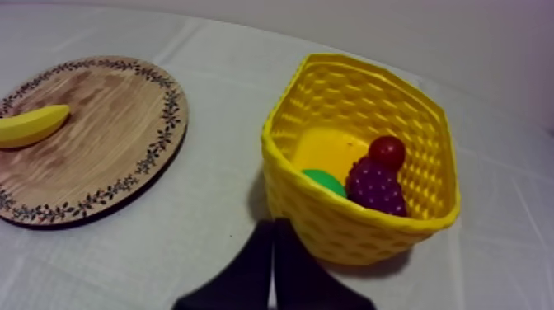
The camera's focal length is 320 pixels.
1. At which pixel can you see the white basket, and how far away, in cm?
I can't answer that: there isn't a white basket in the photo.
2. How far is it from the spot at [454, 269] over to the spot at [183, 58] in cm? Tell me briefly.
It comes to 47.6cm.
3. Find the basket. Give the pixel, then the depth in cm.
[317, 210], 22.3cm
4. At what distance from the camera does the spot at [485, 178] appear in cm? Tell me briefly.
It's roughly 42.3cm from the lens.
